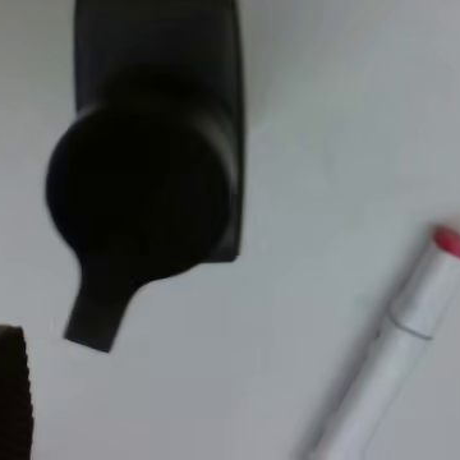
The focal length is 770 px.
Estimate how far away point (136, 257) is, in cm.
13.5
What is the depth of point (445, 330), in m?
0.290
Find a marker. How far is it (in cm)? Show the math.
Pixel: (414, 313)
Edge pixels: (374, 339), (417, 362)
Size in the image = sqrt((417 - 374)**2 + (362 - 339)**2) = 49 px
True size ~ 1.8 cm
Depth = focal length * true size / size in the image = 770 * 1.8 / 49 = 28.3 cm
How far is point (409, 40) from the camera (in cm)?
25.4
